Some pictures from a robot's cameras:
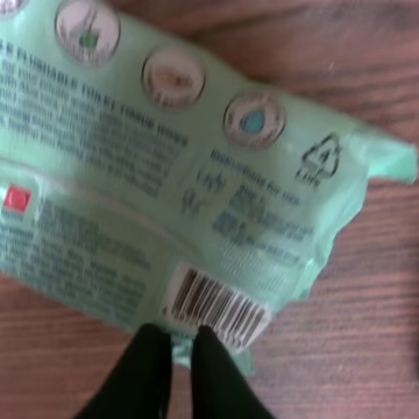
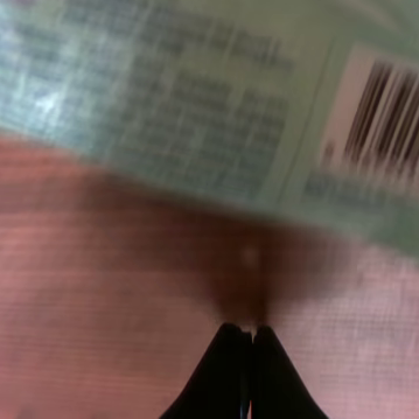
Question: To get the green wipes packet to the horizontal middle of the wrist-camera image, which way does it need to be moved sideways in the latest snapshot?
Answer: Left

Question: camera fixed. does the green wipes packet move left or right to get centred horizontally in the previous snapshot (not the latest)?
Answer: Right

